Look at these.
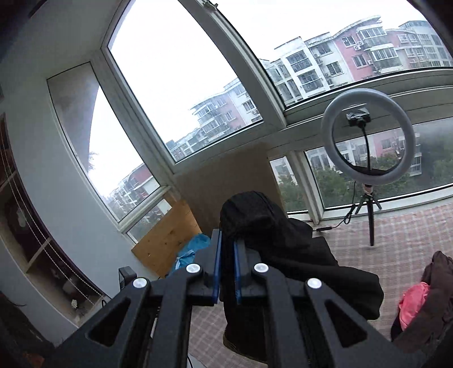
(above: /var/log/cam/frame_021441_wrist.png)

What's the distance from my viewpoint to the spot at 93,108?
Around 600 millimetres.

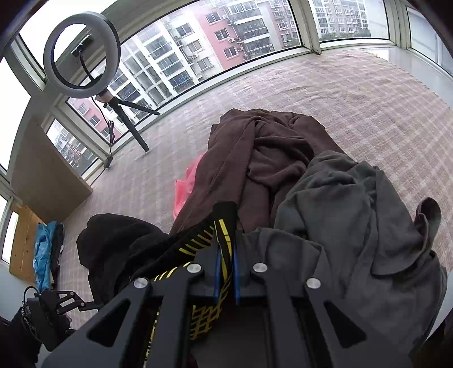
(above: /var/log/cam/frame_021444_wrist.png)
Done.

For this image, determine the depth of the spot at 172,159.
Around 382 millimetres.

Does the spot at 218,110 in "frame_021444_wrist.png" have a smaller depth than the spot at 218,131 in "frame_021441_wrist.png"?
Yep.

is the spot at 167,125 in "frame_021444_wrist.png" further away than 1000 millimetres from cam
Nope.

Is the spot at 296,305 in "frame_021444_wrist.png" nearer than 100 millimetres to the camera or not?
Yep.

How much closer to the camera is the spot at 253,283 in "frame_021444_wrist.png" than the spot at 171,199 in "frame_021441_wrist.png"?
720 millimetres.

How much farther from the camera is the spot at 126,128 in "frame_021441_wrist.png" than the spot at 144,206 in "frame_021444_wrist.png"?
328 millimetres.

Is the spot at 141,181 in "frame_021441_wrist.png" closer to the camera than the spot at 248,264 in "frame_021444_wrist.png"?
Nope.

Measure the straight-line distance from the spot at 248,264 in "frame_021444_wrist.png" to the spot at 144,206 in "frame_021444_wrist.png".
Around 317 millimetres.

